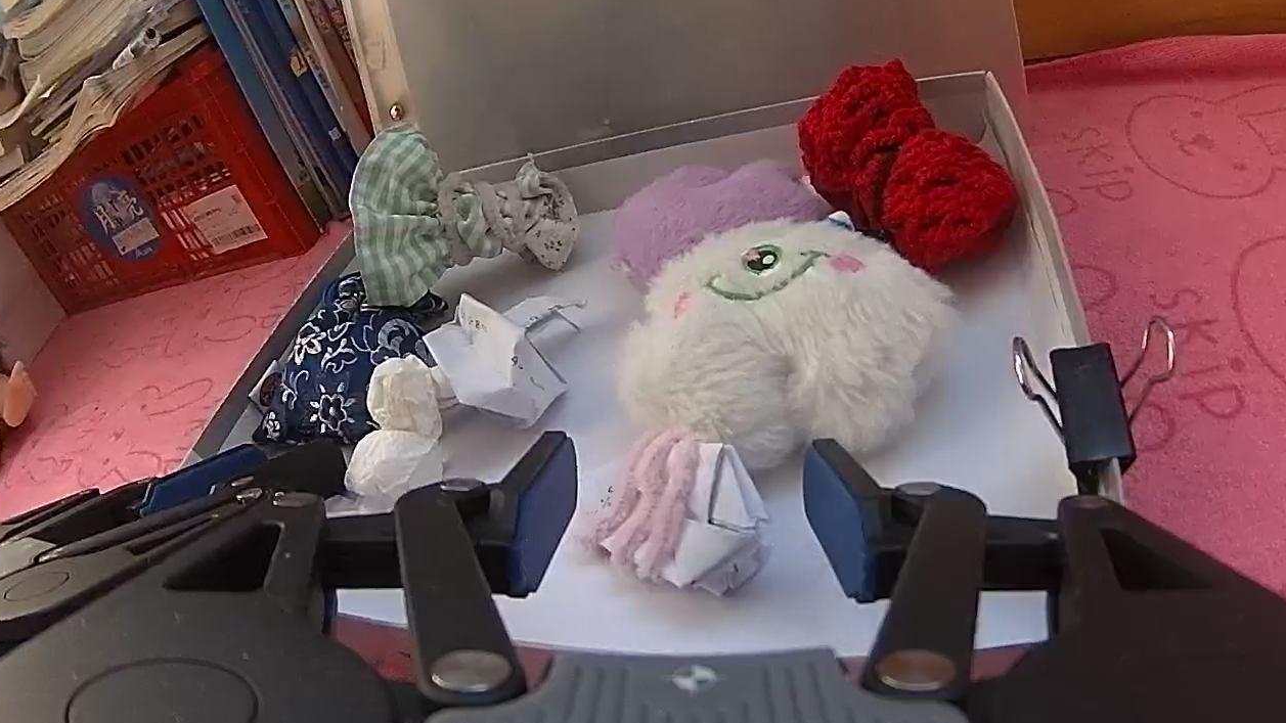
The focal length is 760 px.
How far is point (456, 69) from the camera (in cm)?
35.1
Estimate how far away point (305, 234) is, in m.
0.430
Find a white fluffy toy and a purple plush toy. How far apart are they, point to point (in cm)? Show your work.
White fluffy toy: at (782, 334), depth ≈ 19.6 cm
Purple plush toy: at (684, 206), depth ≈ 26.1 cm
Difference in the image plane ≈ 4.7 cm
Depth difference = 26.1 - 19.6 = 6.5 cm
Distance = √(difference in the image plane² + depth difference²) = √(4.7² + 6.5²) = 8.0 cm
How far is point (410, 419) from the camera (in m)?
0.227
